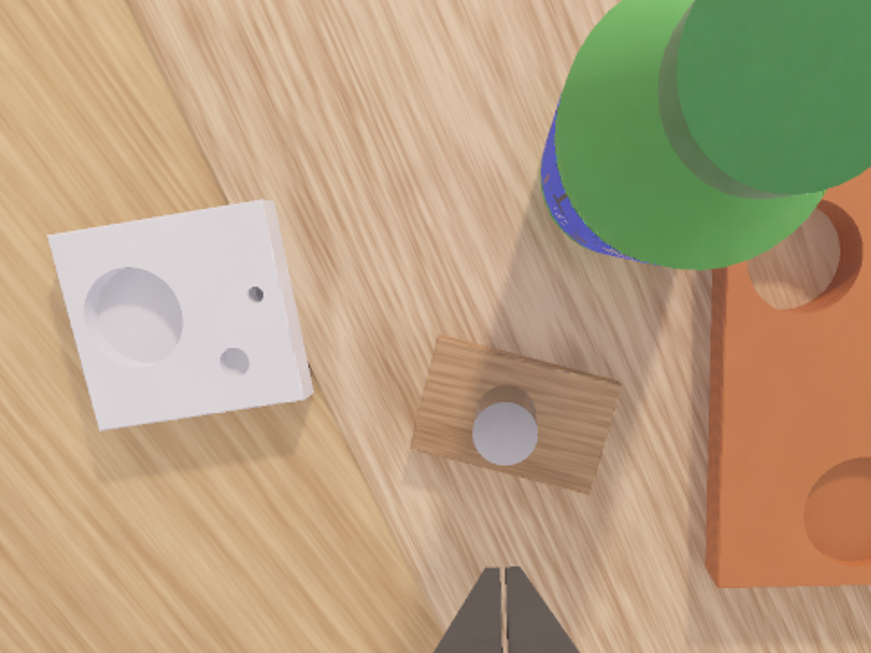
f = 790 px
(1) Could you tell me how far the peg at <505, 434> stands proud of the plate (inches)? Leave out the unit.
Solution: 1.1
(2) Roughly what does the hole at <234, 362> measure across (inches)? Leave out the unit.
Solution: 0.4
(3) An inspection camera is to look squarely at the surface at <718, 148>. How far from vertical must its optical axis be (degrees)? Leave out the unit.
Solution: 1
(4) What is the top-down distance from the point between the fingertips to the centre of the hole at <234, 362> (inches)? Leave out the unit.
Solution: 3.7
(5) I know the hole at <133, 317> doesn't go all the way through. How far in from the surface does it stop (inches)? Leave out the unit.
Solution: 0.3
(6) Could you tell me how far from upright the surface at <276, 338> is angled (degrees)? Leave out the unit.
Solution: 90
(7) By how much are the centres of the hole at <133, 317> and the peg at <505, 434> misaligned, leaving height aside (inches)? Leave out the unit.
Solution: 5.0
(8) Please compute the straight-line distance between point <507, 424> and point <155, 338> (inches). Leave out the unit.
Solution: 5.0
